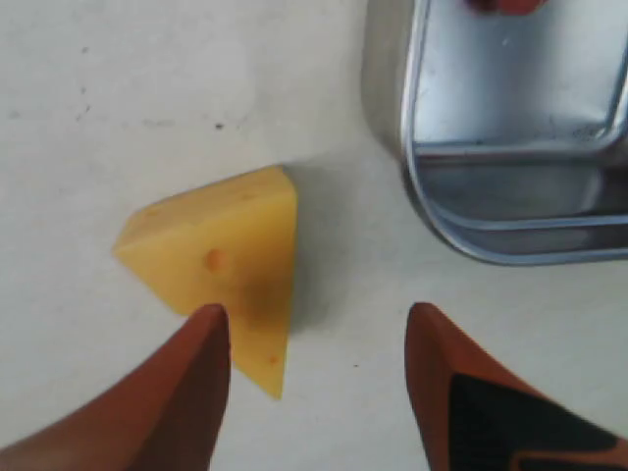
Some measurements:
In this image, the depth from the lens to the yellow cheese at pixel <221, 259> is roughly 13.1 centimetres.
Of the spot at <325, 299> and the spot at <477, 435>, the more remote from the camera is the spot at <325, 299>.
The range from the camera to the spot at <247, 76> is 14.6 centimetres.
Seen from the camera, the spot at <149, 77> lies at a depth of 13.9 centimetres.
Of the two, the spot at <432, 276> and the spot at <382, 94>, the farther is the spot at <432, 276>.
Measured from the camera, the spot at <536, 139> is 17.9 centimetres away.
